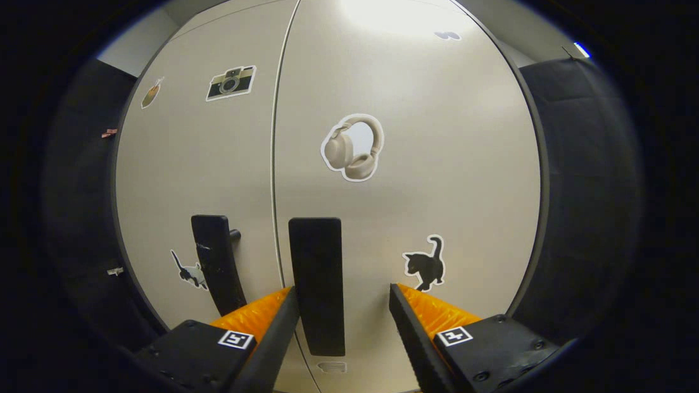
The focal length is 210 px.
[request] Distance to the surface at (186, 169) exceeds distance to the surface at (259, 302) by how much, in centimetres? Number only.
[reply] 3.0
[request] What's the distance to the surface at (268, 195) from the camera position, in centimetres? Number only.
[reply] 13.4
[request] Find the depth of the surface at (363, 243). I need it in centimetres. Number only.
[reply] 13.7
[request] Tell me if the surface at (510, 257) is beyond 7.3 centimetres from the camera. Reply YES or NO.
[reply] YES
